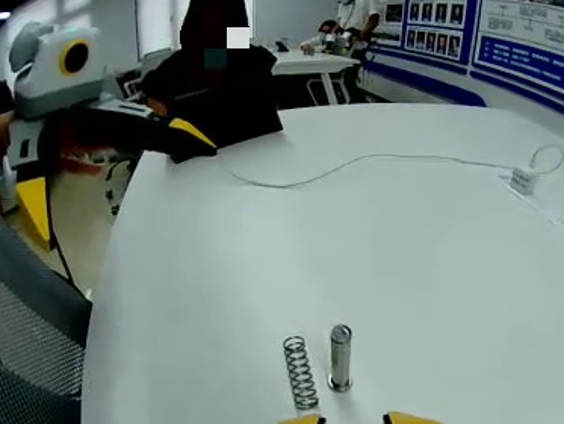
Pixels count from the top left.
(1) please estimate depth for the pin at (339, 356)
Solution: It's roughly 16.2 centimeters from the lens.
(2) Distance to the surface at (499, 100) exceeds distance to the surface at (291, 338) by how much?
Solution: It's 185.8 centimeters farther away.
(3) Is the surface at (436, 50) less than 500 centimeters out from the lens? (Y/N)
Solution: Y
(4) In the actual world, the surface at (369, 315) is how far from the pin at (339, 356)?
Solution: About 8.0 centimeters apart.
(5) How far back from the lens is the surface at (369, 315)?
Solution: Maybe 23.3 centimeters.
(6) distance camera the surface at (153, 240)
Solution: The camera is 35.5 centimeters from the surface at (153, 240).
